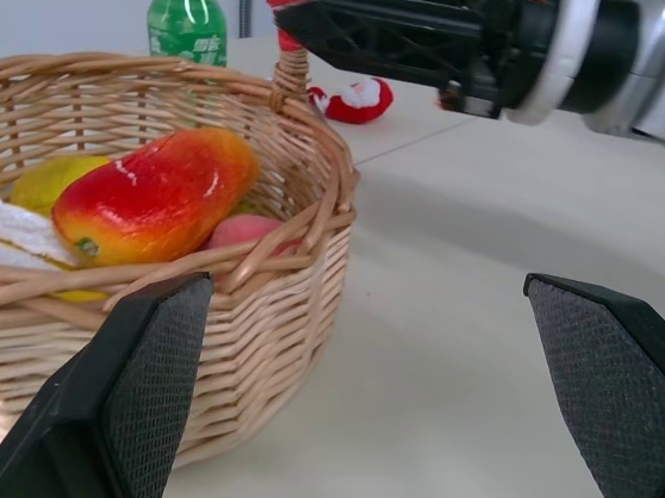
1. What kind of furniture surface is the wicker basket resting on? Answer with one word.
Table
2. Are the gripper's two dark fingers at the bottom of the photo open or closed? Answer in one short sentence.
The two fingers are open, with a wide gap between them.
3. Where along the depth axis is pixel <234, 236>, counting from the camera in millimetres? A rough figure will do. Leave out the unit.
199
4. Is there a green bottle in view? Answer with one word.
Yes
5. Which one is closer to the lens, pixel <253, 155> or pixel <324, 197>, in this image?
pixel <324, 197>
6. Is the wicker basket at pixel <244, 313> at less than 200 millimetres from the camera? True or false?
true
